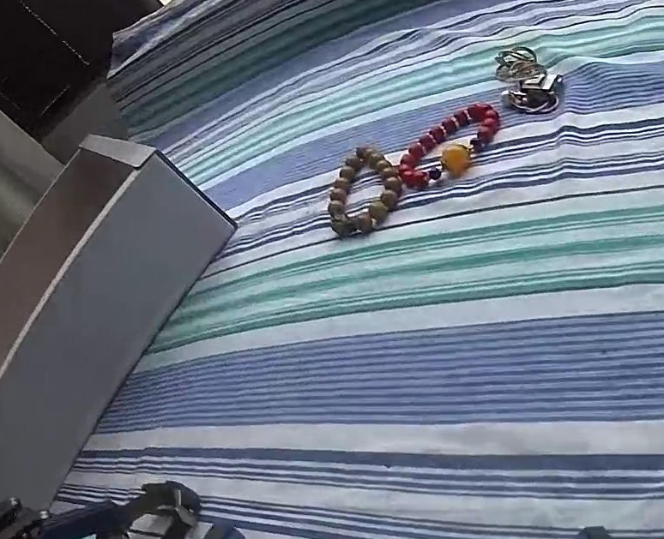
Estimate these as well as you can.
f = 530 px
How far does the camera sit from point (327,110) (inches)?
approx. 18.8 inches

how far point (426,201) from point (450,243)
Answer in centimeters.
approx. 4.3 centimeters

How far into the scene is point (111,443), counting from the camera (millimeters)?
approx. 377 millimeters

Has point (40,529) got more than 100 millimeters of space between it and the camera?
yes

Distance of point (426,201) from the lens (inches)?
approx. 12.8 inches

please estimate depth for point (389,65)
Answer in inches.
approx. 18.5 inches

